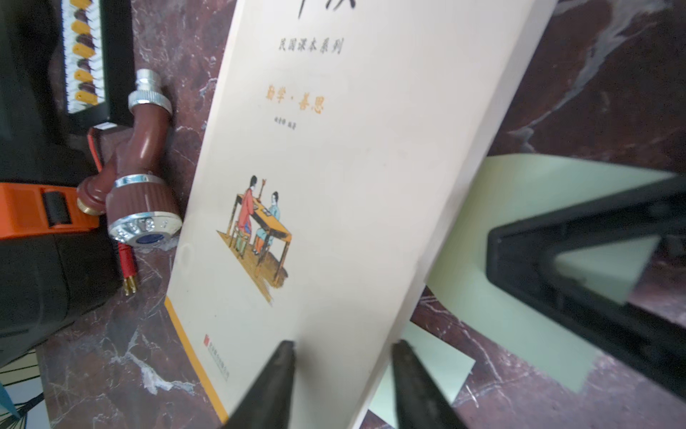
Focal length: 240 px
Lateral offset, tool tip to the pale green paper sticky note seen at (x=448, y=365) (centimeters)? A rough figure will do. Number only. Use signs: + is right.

5

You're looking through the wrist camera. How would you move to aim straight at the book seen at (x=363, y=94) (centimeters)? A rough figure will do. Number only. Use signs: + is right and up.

1, 8

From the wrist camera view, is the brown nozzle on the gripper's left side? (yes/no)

yes

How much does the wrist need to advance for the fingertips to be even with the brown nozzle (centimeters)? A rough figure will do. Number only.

8

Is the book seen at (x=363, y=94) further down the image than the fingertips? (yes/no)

no

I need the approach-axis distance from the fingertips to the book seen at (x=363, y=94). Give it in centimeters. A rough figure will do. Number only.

4

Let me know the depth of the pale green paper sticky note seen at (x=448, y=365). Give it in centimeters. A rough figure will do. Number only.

11

